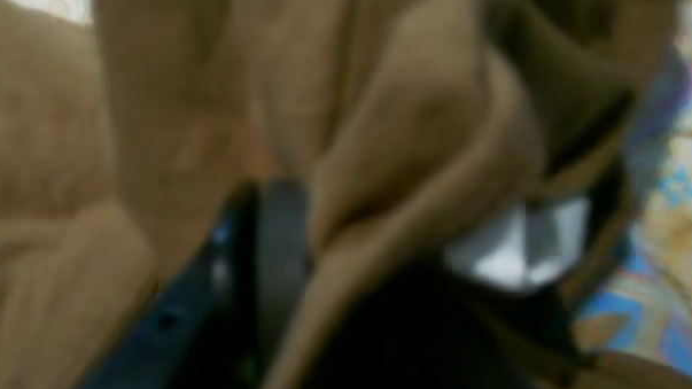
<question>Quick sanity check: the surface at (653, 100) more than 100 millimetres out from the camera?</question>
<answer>yes</answer>
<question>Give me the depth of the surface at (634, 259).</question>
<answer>Roughly 197 millimetres.</answer>
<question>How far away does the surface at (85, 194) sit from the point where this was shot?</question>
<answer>Its depth is about 206 millimetres.</answer>
